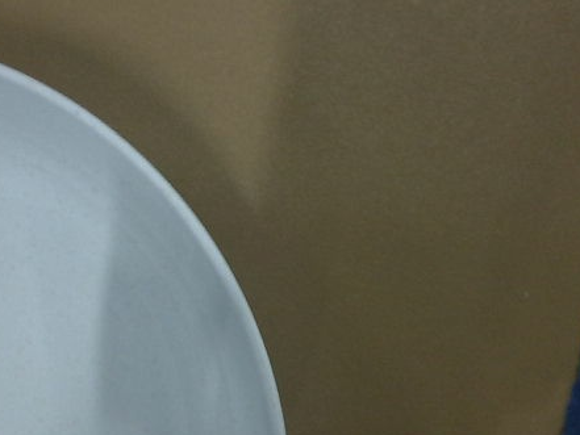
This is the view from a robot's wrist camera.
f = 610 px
The distance from the camera to the surface at column 211, row 114 comes out to 17.3 cm.
The distance between the lens and the surface at column 430, row 321 is 17.2 cm.
A straight line from the surface at column 366, row 162 to the surface at column 259, row 46 would be 4.4 cm long.
The Euclidean distance from the surface at column 430, row 321 to the surface at column 65, row 323 measures 10.4 cm.
Measured from the camera, the surface at column 259, row 46 is 17.1 cm away.
The distance from the camera to the surface at column 366, row 162 is 17.1 cm.
The z-distance from the camera to the surface at column 568, row 113 is 16.9 cm.
The distance between the lens and the surface at column 65, row 323 is 17.2 cm.
